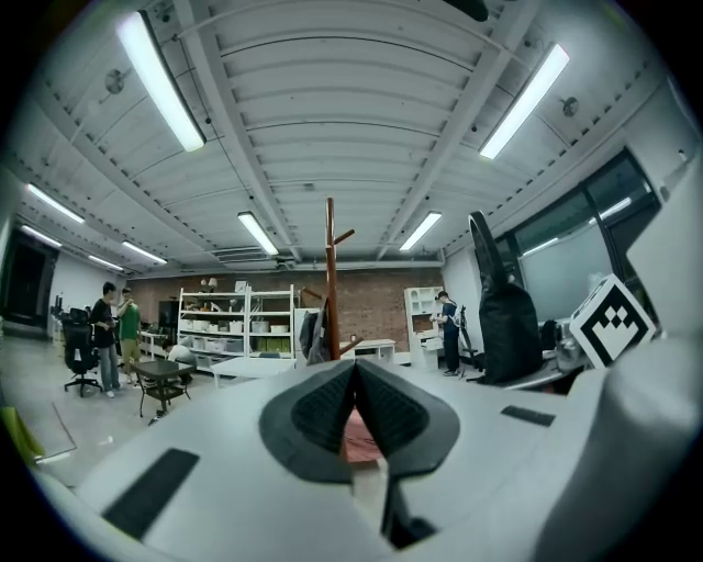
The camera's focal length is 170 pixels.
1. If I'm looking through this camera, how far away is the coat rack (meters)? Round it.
0.5
